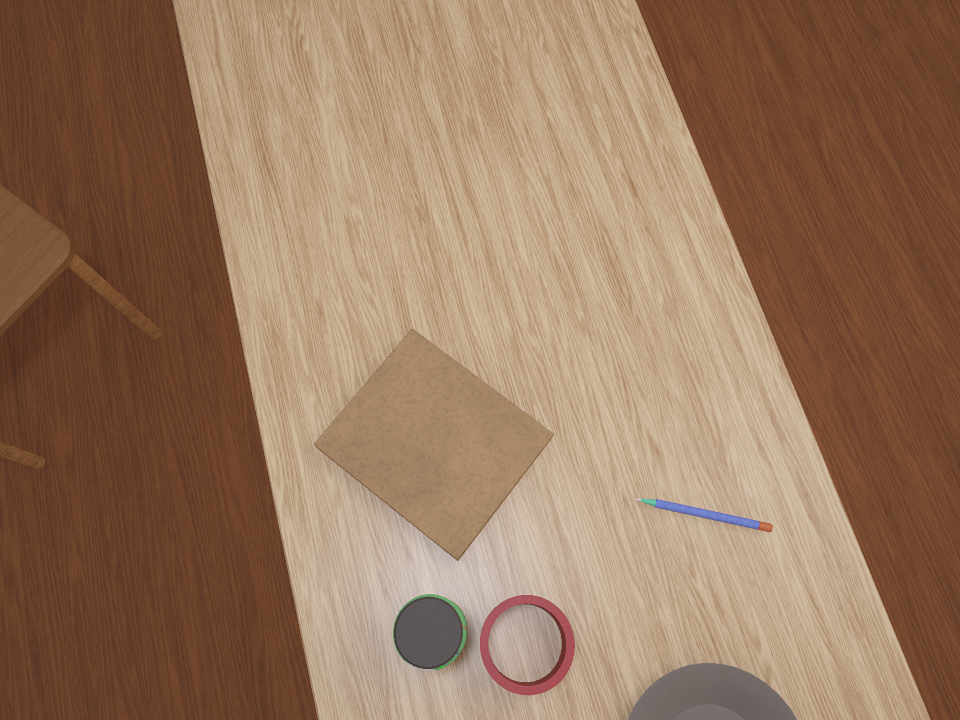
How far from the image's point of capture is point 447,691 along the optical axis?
827mm

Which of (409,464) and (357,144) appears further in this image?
(357,144)

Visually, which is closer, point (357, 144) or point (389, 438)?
point (389, 438)

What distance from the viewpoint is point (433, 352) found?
912 mm

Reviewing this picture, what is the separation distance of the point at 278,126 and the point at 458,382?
411 millimetres

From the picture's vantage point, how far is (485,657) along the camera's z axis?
0.79 m

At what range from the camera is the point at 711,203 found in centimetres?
99.2

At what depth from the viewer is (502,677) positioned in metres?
0.79

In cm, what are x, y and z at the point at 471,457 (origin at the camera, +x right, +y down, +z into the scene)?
(-0.9, 10.5, 87.6)

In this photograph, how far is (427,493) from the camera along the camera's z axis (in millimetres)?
865

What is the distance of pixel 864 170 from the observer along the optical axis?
204.7 centimetres

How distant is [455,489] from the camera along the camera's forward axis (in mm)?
866

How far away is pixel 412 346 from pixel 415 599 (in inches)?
11.66

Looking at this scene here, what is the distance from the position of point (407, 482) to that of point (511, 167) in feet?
1.34

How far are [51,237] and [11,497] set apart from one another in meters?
0.67

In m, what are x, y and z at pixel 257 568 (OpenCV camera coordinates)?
(-0.479, 0.449, 1.758)

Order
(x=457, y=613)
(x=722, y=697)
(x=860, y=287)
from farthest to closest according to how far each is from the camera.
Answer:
1. (x=860, y=287)
2. (x=722, y=697)
3. (x=457, y=613)

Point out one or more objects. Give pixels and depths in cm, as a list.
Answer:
- pen (708,514): 87.0 cm
